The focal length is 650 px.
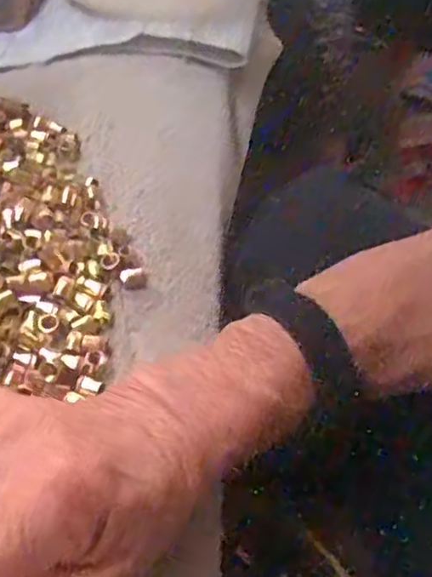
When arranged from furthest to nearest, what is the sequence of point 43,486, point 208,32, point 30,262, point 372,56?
1. point 372,56
2. point 208,32
3. point 30,262
4. point 43,486

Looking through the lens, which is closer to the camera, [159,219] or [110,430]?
[110,430]

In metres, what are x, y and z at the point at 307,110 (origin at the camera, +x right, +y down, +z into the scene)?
(0.122, -0.238, 0.876)

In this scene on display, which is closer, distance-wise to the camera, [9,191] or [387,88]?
[9,191]

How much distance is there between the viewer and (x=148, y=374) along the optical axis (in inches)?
9.87

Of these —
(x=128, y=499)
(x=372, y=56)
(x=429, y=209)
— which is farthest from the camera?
(x=429, y=209)

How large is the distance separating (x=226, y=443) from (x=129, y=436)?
0.133ft

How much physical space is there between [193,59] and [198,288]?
17.4 centimetres

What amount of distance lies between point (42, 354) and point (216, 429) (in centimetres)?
10.2

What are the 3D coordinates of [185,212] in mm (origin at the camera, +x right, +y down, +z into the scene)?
(-18, -44, 379)

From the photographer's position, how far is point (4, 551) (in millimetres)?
164

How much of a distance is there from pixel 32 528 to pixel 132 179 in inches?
9.87

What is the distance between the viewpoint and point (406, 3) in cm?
77.0

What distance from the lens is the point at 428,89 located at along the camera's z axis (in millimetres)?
855

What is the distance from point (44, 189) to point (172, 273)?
0.084 meters

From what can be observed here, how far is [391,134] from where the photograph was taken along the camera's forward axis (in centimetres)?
91.7

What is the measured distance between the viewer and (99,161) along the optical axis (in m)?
0.390

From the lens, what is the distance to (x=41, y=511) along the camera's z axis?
17.0 centimetres

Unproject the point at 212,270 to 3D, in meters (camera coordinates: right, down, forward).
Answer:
(-0.002, -0.010, 0.353)

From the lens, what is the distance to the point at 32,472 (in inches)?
6.82

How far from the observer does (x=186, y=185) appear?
0.394 m

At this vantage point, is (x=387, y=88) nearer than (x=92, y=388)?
No

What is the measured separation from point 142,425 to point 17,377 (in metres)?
0.091
